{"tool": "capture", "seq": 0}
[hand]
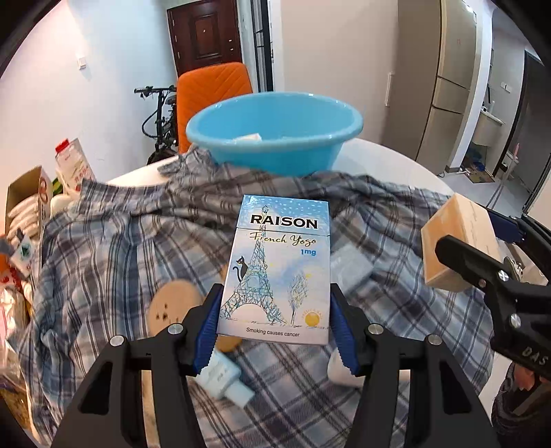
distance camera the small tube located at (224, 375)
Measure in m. 0.161 meters
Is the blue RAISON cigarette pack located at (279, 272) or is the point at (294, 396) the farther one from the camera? The point at (294, 396)
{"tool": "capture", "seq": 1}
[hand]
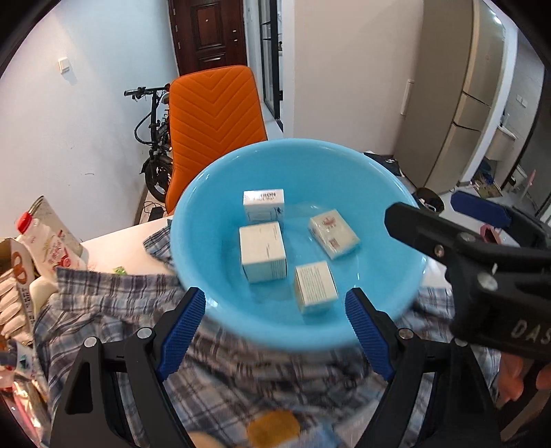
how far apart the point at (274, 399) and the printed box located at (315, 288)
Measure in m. 0.143 meters
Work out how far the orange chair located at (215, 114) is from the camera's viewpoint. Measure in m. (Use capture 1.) 0.732 meters
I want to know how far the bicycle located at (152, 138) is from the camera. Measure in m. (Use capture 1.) 1.162 meters
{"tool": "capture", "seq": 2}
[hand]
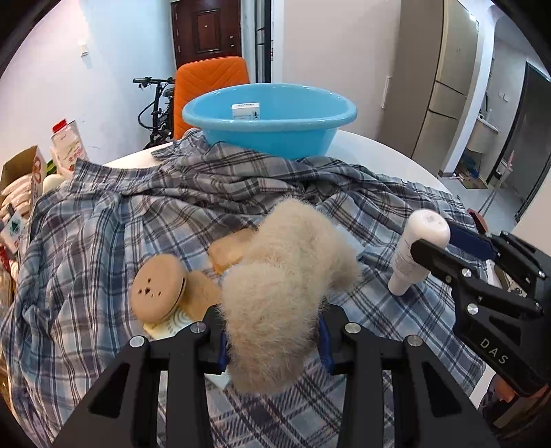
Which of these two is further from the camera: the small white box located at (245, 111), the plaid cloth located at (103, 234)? The small white box
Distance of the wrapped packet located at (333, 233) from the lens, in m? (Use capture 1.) 0.322 meters
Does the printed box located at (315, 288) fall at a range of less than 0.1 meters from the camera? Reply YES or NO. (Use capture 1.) NO
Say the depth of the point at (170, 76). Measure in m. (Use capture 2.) 2.387 meters
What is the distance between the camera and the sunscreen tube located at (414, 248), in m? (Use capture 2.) 0.124 meters
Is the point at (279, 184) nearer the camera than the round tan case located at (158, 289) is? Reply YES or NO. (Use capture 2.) NO
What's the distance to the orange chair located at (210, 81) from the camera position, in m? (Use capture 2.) 0.783 meters
